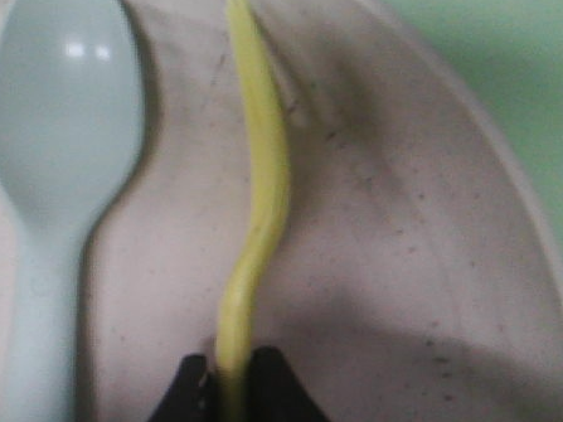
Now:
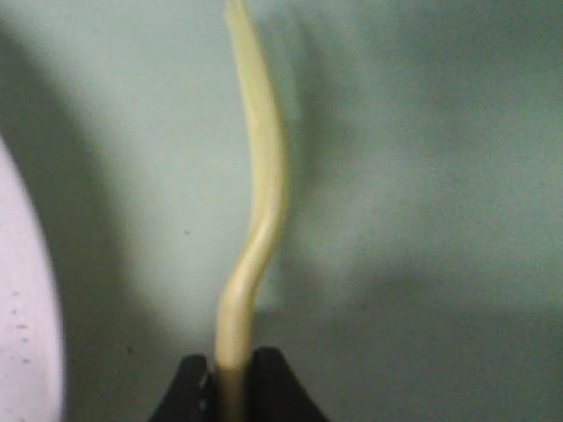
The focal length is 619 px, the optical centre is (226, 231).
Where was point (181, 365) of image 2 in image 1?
on the gripper
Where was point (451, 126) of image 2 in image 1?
out of view
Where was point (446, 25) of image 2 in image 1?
out of view
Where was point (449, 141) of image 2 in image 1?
out of view
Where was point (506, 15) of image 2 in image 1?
out of view
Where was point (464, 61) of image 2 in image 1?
out of view
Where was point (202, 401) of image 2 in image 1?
on the gripper
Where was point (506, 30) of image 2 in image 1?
out of view
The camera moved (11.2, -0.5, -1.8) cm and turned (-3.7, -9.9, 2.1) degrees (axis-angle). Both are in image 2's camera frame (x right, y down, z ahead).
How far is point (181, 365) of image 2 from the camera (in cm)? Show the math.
Match in image 1: it moves with the camera, so can't triangulate
Depth by eye ≈ 10.7 cm
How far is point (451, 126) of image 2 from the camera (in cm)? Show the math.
Match in image 1: out of view, so can't triangulate
Depth by eye ≈ 13.2 cm
